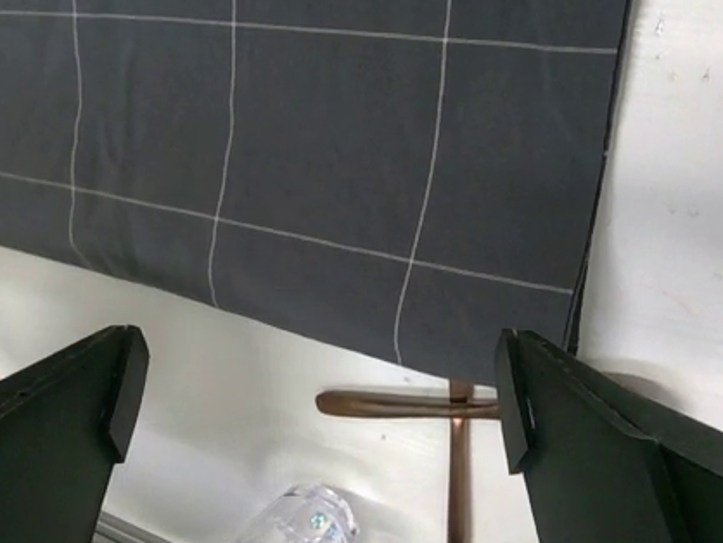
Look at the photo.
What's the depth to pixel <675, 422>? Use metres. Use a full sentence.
In camera coordinates, pixel <675, 422> has a depth of 0.093m.

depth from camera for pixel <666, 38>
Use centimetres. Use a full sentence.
The camera sees pixel <666, 38> at a depth of 22.5cm.

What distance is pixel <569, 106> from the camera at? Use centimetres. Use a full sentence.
Looking through the camera, pixel <569, 106> is about 24.1cm away.

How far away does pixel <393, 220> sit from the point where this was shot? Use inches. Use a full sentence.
In this image, the depth of pixel <393, 220> is roughly 11.4in.

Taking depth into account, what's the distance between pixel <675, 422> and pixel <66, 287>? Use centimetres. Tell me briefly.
Straight-line distance, pixel <675, 422> to pixel <66, 287>: 38.6cm.

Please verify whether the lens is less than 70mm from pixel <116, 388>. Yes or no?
no

